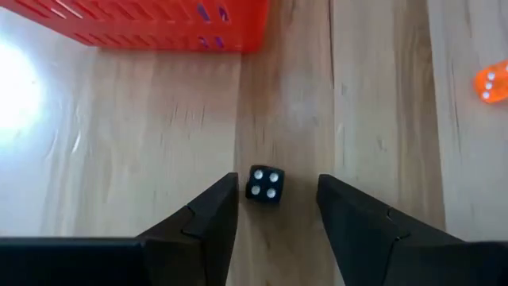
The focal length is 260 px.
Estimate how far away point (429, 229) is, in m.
0.06
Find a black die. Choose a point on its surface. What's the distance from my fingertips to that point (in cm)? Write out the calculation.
Where the fingertips would meet: pixel (279, 190), depth ≈ 11.0 cm
Black die: pixel (264, 184), depth ≈ 10.9 cm
Ahead = object depth − fingertip depth = 10.9 − 11.0 = -0.1 cm
Right of the fingertips ≈ -0.6 cm
Down from the fingertips ≈ -0.3 cm
Straight-line distance = √(ahead² + right² + down²) = √((-0.1)² + (-0.6)² + (-0.3)²) = 0.7 cm
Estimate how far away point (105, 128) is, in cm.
12.6
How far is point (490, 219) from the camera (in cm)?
10.0
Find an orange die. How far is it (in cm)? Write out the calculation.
Pixel: (491, 82)
Edges: (490, 65), (490, 102)
Size in pixels = 102 − 65 = 37 px
Real size ≈ 1.5 cm
Depth = focal length × real size ÷ size in pixels = 260 × 1.5 ÷ 37 = 10.5 cm
